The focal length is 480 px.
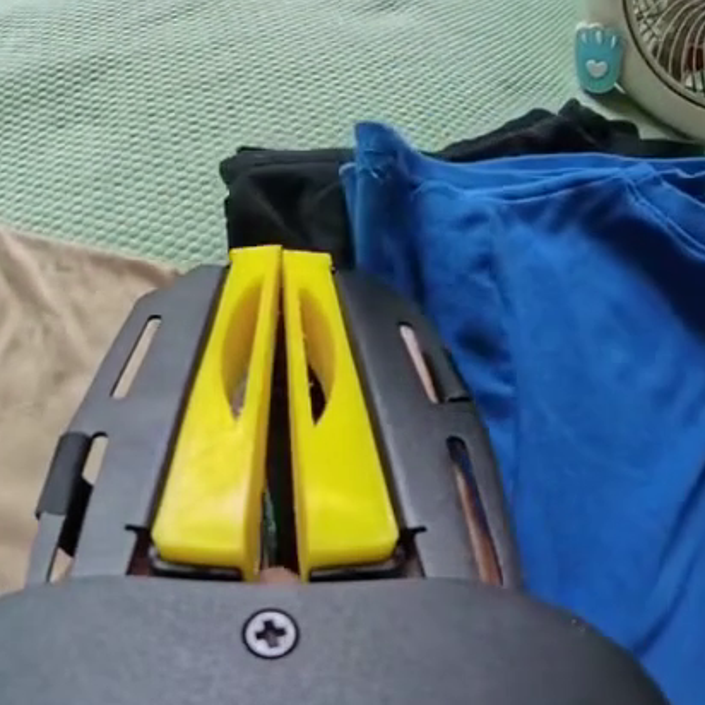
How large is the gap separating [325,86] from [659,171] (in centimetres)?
21.5

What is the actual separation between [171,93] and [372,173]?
7.81 inches

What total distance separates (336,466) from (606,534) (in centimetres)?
14.5

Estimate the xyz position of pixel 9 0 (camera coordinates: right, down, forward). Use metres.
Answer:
(-0.289, -0.291, 0.262)

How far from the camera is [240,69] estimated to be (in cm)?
27.9

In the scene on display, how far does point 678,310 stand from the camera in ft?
0.652

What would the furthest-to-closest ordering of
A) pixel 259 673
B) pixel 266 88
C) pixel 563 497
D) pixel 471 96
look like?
pixel 471 96 → pixel 266 88 → pixel 563 497 → pixel 259 673

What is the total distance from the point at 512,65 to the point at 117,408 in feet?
1.373

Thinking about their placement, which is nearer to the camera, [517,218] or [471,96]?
[517,218]

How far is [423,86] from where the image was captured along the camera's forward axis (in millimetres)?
314

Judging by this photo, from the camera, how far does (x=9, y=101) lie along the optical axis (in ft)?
0.766

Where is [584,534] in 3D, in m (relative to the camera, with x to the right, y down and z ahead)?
(0.085, 0.068, 0.162)

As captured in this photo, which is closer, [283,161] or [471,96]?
[283,161]

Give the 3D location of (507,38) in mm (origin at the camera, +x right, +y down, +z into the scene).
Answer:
(153, -281, 369)

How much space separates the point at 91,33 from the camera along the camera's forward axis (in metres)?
0.265

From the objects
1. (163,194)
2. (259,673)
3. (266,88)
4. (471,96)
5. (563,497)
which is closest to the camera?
(259,673)

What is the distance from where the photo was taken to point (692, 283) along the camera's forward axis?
0.633 feet

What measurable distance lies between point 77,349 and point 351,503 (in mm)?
192

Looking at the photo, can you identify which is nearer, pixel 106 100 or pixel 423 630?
pixel 423 630

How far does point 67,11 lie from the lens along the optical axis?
0.269m

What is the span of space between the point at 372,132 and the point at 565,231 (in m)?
0.099

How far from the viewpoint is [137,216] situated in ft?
0.768

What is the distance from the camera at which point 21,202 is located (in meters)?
0.221
